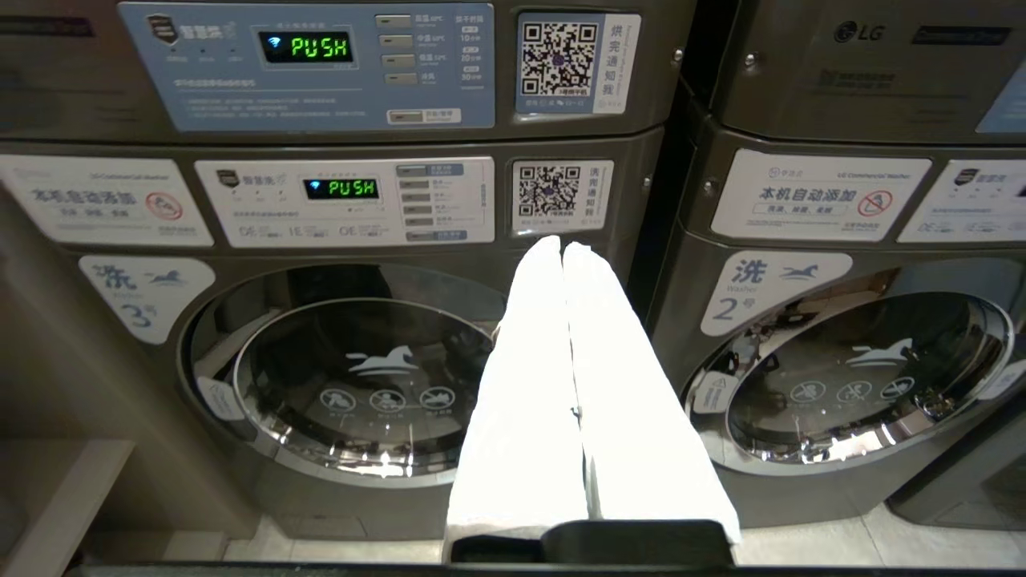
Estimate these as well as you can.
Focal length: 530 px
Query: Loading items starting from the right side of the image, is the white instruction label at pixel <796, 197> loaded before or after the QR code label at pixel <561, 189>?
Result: Before.
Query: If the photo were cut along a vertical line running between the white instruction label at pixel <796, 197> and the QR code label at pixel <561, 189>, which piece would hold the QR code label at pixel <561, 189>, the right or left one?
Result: Left.
